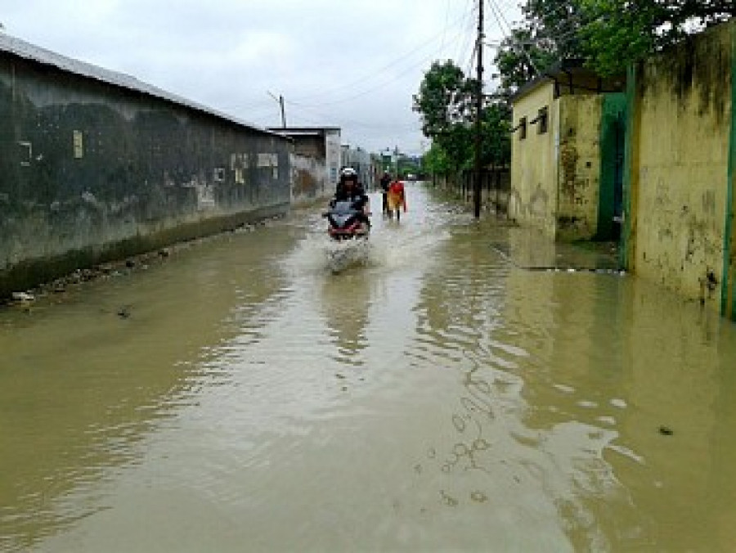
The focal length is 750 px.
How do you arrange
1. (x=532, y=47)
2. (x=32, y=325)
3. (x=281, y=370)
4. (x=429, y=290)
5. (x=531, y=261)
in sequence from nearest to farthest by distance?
(x=281, y=370), (x=32, y=325), (x=429, y=290), (x=531, y=261), (x=532, y=47)

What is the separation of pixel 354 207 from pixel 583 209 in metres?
5.31

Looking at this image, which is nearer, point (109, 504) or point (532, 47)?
point (109, 504)

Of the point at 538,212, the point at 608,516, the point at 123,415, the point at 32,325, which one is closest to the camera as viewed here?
the point at 608,516

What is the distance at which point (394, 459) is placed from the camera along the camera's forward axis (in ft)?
13.8

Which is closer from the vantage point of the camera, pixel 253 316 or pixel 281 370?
pixel 281 370

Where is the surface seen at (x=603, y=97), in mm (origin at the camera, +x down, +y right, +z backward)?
(-3534, 4666, -14820)

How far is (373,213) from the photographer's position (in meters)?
30.9

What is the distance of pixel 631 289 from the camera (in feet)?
32.3

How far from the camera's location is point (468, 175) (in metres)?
40.9

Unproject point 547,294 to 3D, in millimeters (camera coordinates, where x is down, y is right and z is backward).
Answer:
(234, 2287, -9547)

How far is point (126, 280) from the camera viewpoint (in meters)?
11.3

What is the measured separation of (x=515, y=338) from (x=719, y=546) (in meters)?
3.96

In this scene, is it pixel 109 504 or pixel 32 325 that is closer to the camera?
pixel 109 504

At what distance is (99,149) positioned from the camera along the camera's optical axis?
1218 centimetres

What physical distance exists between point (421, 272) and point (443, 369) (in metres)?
5.85

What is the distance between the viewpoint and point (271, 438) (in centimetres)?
454

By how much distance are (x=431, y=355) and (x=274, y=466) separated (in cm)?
264

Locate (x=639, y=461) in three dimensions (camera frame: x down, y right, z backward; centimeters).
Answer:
(103, 151, -415)

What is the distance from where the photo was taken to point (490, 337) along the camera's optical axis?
7.20 meters

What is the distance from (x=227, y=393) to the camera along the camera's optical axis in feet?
18.0

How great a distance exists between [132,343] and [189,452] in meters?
3.02

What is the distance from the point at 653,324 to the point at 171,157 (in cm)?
1122
